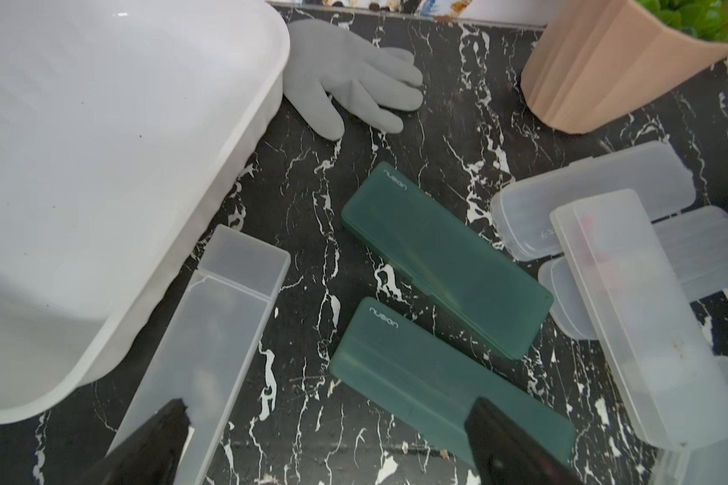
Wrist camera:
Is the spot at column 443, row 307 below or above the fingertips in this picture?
Above.
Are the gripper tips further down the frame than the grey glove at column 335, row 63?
Yep.
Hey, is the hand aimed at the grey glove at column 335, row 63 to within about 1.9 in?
Nope.
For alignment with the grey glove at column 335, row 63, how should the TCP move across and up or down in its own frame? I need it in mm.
Right: 6 mm, then up: 117 mm.
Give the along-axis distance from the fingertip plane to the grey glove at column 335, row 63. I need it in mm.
About 291 mm.
